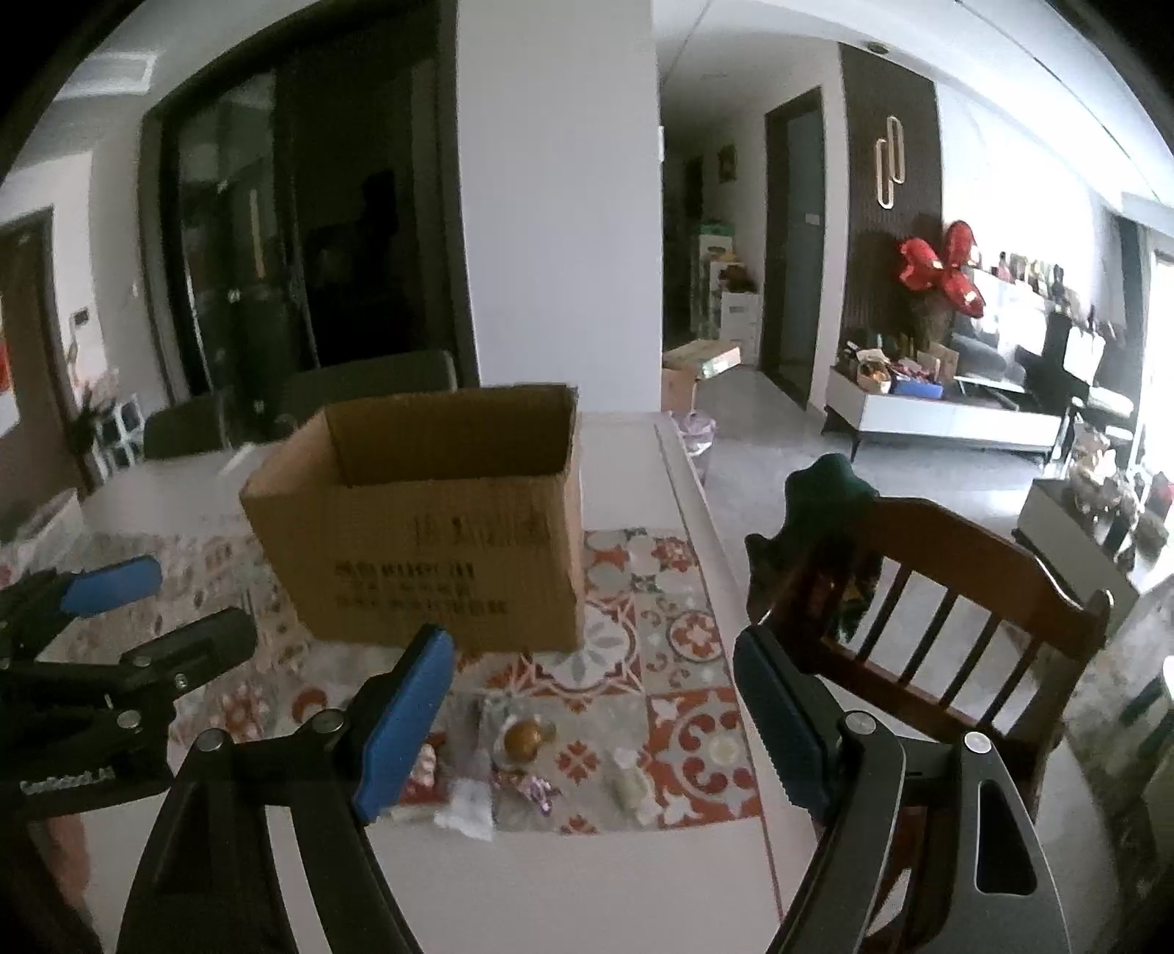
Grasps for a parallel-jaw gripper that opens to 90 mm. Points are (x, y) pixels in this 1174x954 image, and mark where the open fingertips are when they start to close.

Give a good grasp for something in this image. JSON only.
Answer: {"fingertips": [[532, 822], [550, 769]]}

